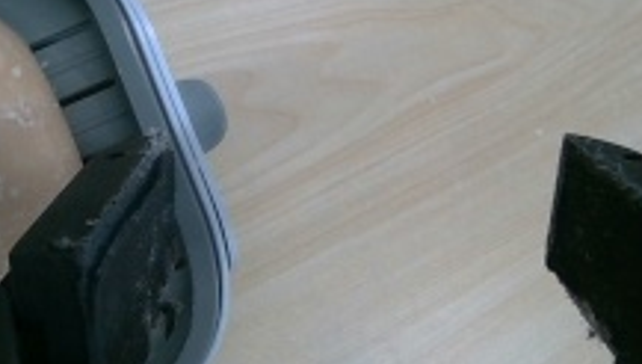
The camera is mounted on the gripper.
Distance of the spot at 347,324 from the lens (inches)?
9.3
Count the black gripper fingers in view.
Two gripper fingers
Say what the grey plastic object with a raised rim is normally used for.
Holding things
What distance separates the grey container at 87,72 from the camera (inches)?
6.4
Could you estimate how far the spot at 539,1 is from the camera (inches)?
12.4
How much is the distance from the spot at 119,36 to the grey container at 87,72 (inches)?
0.7
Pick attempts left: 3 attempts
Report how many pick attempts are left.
There are 3 attempts left.
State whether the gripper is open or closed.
The gripper is open.
